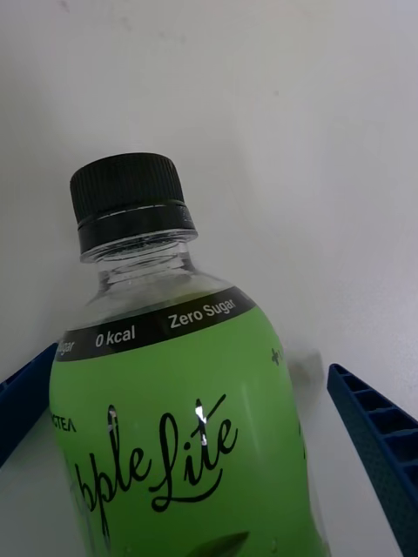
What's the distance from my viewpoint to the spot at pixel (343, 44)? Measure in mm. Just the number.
160
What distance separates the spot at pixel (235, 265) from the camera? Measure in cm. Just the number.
13.6
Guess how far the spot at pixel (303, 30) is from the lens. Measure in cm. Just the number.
15.4
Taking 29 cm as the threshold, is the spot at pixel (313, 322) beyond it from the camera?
nope
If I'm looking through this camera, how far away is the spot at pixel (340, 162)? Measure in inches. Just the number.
6.1
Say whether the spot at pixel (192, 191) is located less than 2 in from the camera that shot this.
nope
